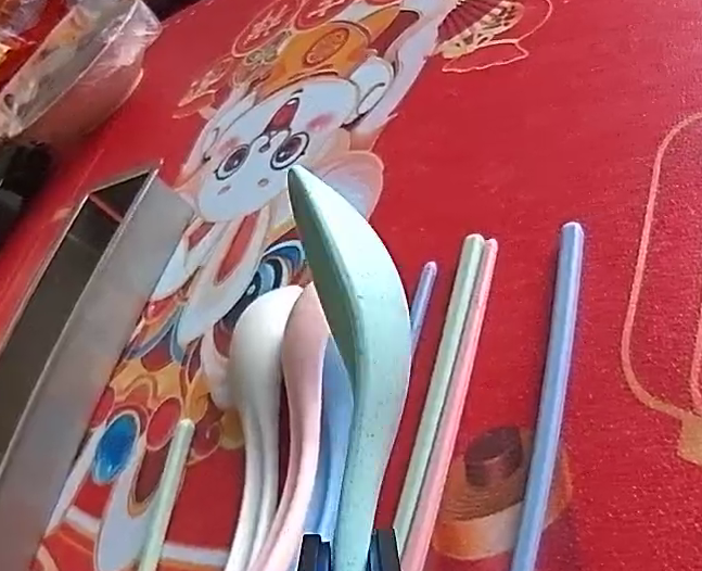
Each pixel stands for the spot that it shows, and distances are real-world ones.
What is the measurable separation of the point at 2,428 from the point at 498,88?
13.74 inches

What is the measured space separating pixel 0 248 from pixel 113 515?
0.470 metres

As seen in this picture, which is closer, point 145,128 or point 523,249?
point 523,249

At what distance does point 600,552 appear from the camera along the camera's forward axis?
16.2cm

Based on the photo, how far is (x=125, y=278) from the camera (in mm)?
366

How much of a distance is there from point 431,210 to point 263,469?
127mm

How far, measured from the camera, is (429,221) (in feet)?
0.915

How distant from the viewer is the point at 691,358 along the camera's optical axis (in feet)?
0.588

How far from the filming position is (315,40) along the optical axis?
463 mm

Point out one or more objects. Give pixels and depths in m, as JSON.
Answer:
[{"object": "teal spoon", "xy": [362, 352], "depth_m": 0.116}]

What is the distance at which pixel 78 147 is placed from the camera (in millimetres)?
675

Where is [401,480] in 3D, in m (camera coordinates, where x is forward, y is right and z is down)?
(0.212, 0.017, 0.063)

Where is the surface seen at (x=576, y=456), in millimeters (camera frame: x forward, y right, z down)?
(183, 66, 48)

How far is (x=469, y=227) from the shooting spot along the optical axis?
0.265m

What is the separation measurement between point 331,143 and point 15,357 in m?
0.237

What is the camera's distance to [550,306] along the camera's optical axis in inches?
8.65

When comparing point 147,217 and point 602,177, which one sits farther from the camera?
point 147,217

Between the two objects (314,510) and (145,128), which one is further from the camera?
(145,128)
